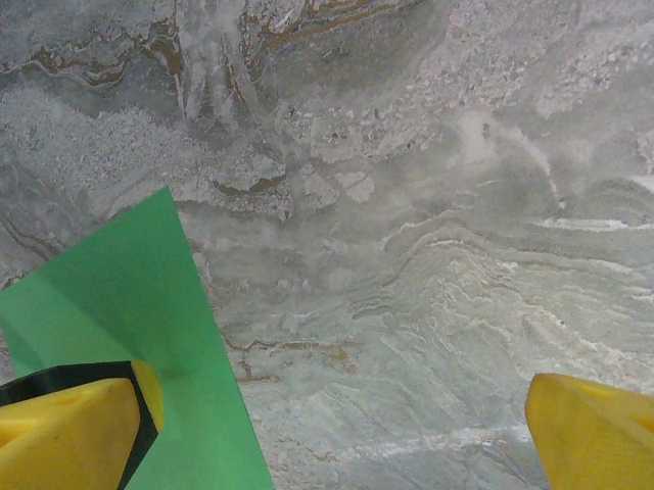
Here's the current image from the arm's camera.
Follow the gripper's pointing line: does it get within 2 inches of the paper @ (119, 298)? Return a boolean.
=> false
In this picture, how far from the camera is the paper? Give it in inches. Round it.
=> 9 inches
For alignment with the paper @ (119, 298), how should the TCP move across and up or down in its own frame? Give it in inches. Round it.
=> left 5 inches; down 2 inches
